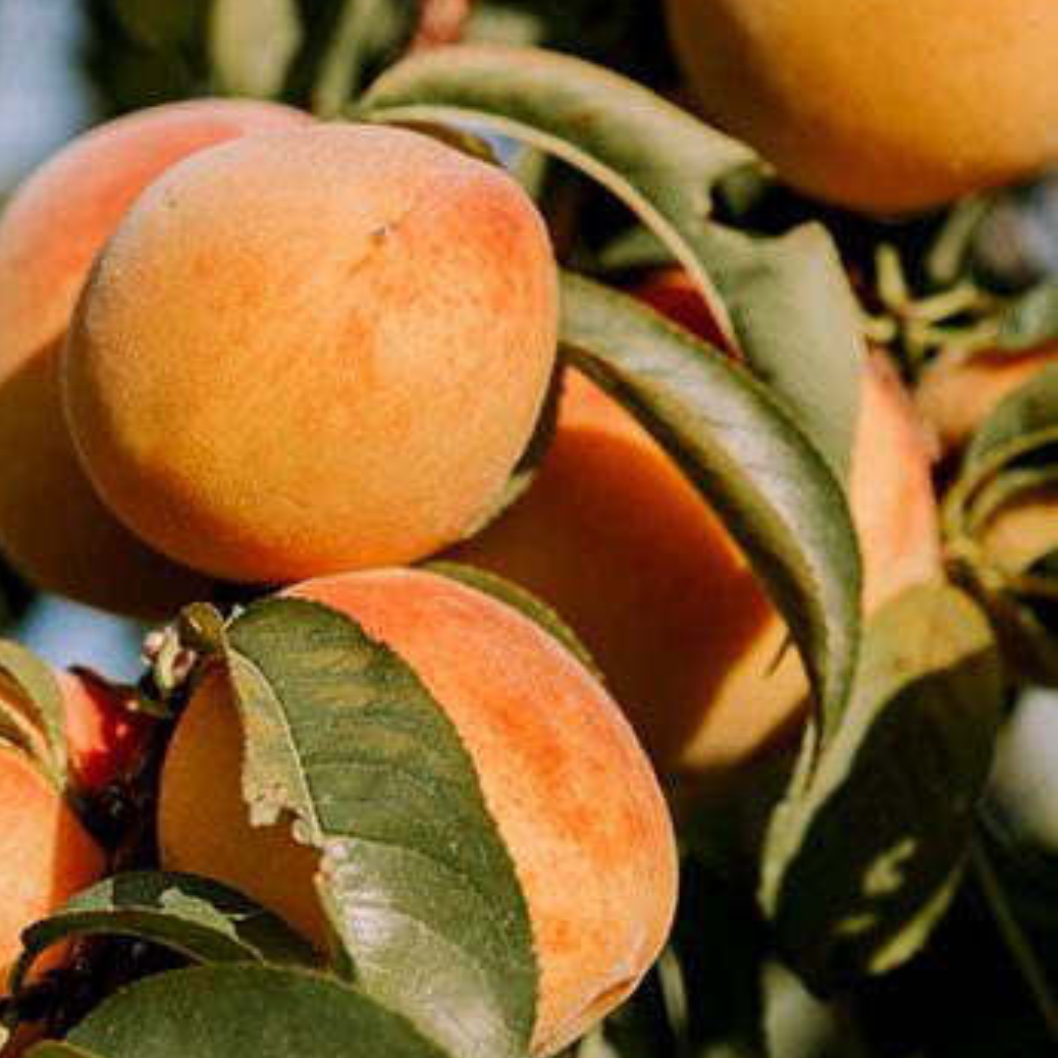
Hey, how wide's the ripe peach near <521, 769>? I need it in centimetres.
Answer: 7.2 cm, roughly.
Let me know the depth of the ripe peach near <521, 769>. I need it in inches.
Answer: It's about 20.9 in away.
